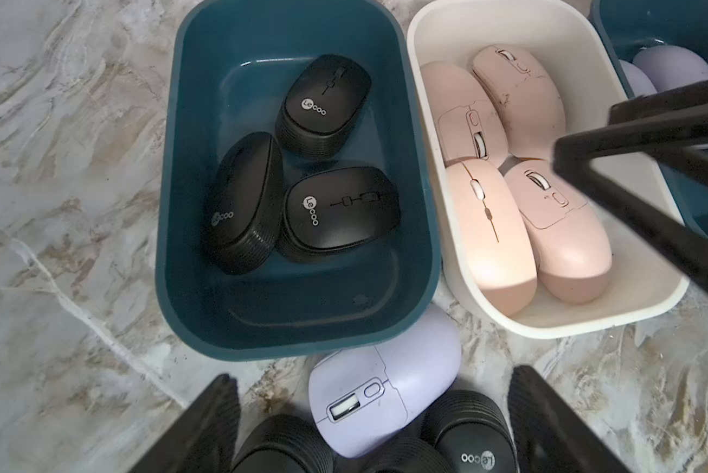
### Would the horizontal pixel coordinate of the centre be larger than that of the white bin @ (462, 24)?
No

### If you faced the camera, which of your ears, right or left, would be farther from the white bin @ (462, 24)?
Right

